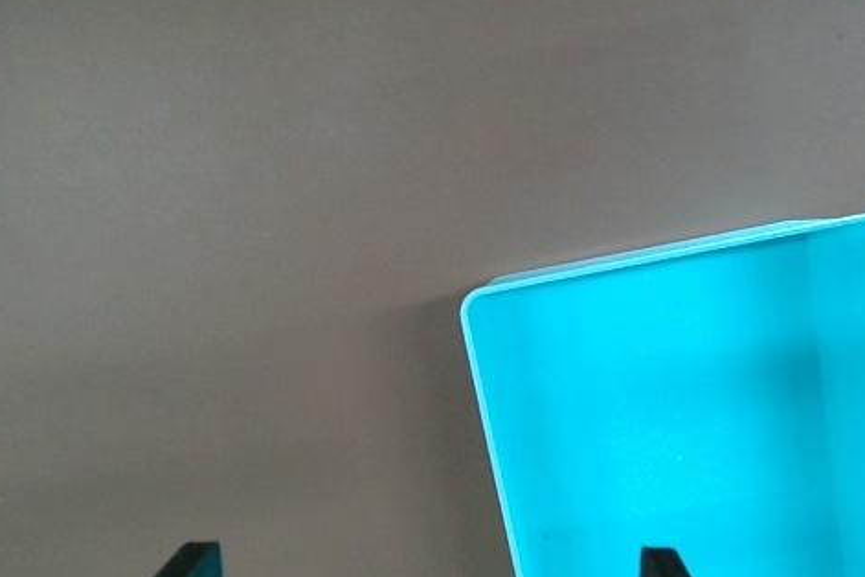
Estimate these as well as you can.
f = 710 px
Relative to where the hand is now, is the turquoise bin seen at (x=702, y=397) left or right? Right!
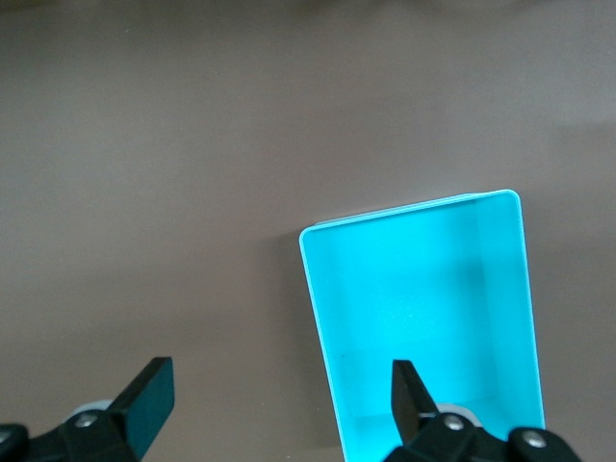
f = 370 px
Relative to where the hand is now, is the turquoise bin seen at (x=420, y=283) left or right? Right!
